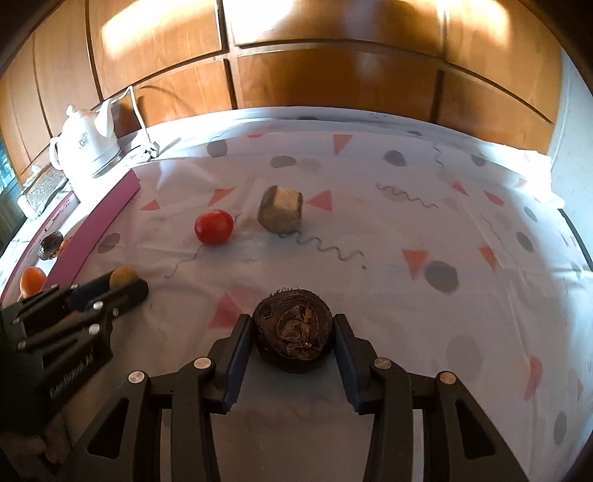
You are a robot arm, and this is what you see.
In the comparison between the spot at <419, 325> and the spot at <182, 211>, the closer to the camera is the spot at <419, 325>.
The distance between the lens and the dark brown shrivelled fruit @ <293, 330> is 4.0 inches.
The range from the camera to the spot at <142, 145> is 15.1 inches.
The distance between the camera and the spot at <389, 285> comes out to 5.5 inches.
